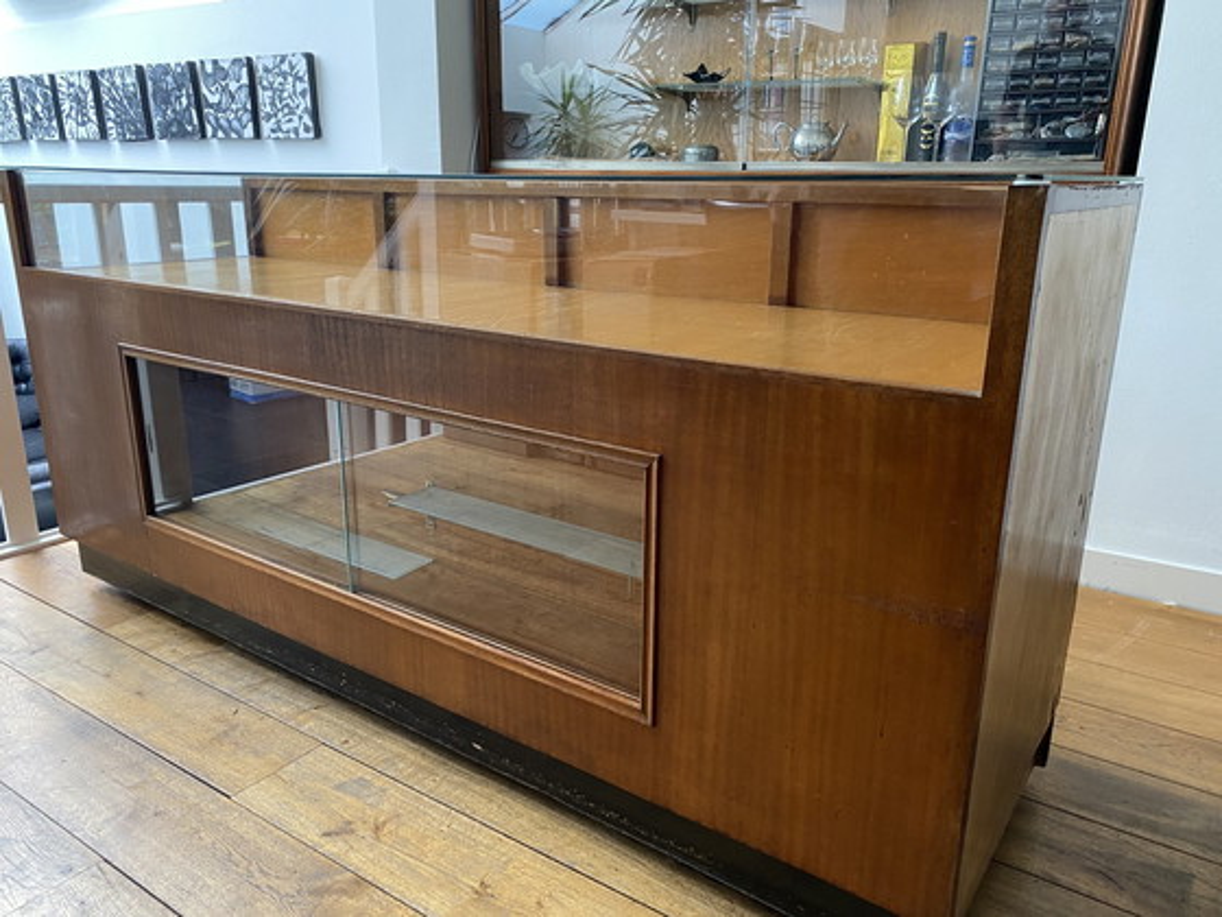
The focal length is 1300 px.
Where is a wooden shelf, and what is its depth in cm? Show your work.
Position in the image: (609, 317)
Opposite edges: (73, 271), (983, 363)
Apparent span = sqrt((983 - 73)**2 + (363 - 271)**2) = 915 px
Physical span ~ 129.4 cm
Distance = focal length * physical span / apparent span = 1300 * 129.4 / 915 = 183.8 cm
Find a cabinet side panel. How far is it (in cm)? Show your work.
Position in the image: (1044, 505)
Opposite edges: (965, 904), (1096, 210)
Apparent span = sqrt((1096 - 965)**2 + (904 - 210)**2) = 706 px
Physical span ~ 91.9 cm
Distance = focal length * physical span / apparent span = 1300 * 91.9 / 706 = 169.2 cm
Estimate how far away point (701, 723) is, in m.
1.765
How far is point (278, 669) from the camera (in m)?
2.429
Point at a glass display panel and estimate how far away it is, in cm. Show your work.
Position in the image: (585, 260)
Opposite edges: (36, 225), (987, 287)
Apparent span = sqrt((987 - 36)**2 + (287 - 225)**2) = 953 px
Physical span ~ 147.6 cm
Distance = focal length * physical span / apparent span = 1300 * 147.6 / 953 = 201.3 cm
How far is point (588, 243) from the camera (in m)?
2.101
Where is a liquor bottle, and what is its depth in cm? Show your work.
Position in the image: (932, 105)
Opposite edges: (924, 160), (943, 33)
Apparent span = sqrt((943 - 924)**2 + (160 - 33)**2) = 128 px
Physical span ~ 31.5 cm
Distance = focal length * physical span / apparent span = 1300 * 31.5 / 128 = 319.9 cm
